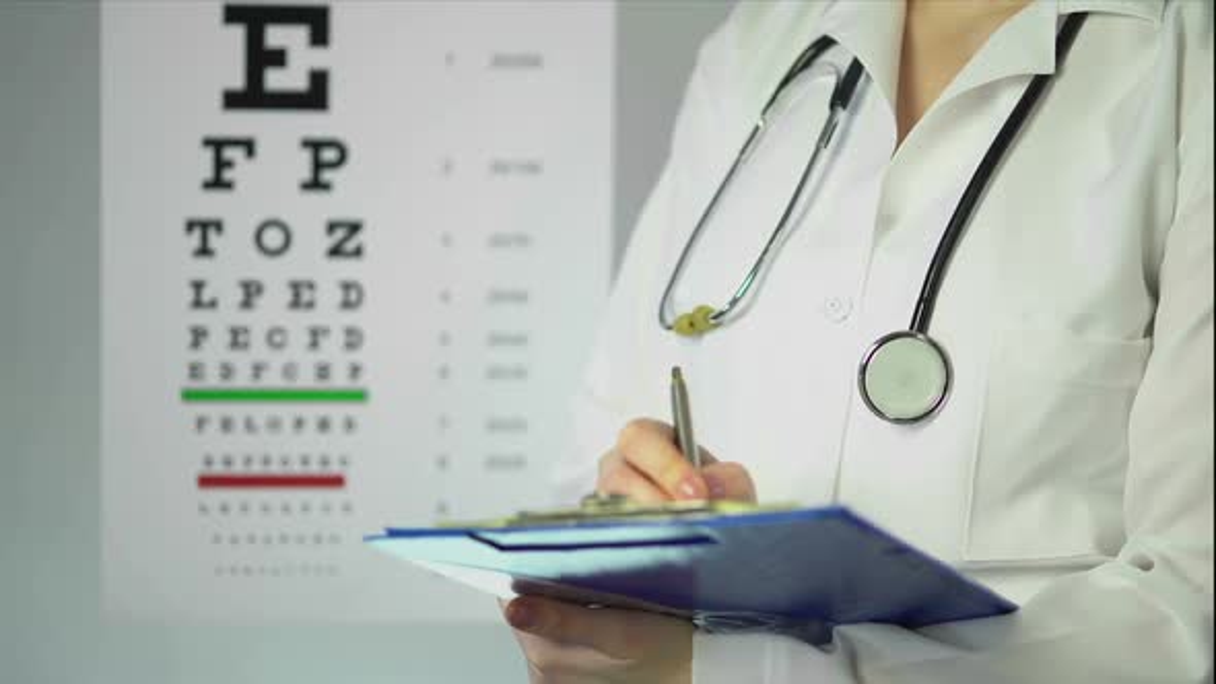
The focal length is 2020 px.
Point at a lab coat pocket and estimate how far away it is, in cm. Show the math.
Position in the image: (1054, 448)
Endpoints: (1025, 563), (1078, 334)
Apparent span = sqrt((1078 - 1025)^2 + (563 - 334)^2) = 235 px
Actual span: about 12.2 cm
Depth = focal length * actual span / apparent span = 2020 * 12.2 / 235 = 104.9 cm
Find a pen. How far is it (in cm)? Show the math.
Position in the image: (683, 419)
Endpoints: (674, 367), (693, 466)
Apparent span = sqrt((693 - 674)^2 + (466 - 367)^2) = 101 px
Actual span: about 4.9 cm
Depth = focal length * actual span / apparent span = 2020 * 4.9 / 101 = 98.0 cm
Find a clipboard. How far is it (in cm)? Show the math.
Position in the image: (714, 569)
Endpoints: (367, 538), (1010, 606)
Apparent span = sqrt((1010 - 367)^2 + (606 - 538)^2) = 647 px
Actual span: about 28.5 cm
Depth = focal length * actual span / apparent span = 2020 * 28.5 / 647 = 89.0 cm
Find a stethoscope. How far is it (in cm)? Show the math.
Position in the image: (895, 355)
Endpoints: (858, 388), (1068, 17)
Apparent span = sqrt((1068 - 858)^2 + (388 - 17)^2) = 426 px
Actual span: about 22.5 cm
Depth = focal length * actual span / apparent span = 2020 * 22.5 / 426 = 106.7 cm
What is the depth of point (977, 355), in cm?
105.9
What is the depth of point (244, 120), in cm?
141.9
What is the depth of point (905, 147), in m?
1.111
